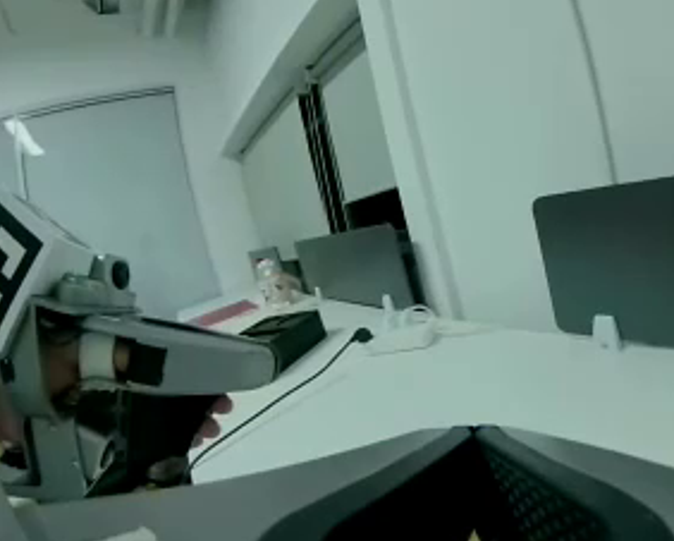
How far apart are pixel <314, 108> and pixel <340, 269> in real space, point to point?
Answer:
0.83 m
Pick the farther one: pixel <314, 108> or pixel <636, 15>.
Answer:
pixel <314, 108>
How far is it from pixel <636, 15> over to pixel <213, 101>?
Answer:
2.95 m
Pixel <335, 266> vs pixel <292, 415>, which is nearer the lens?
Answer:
pixel <292, 415>
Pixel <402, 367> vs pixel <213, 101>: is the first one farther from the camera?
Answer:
no
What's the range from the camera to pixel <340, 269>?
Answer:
1.24 m
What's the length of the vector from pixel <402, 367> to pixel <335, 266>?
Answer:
0.64 m
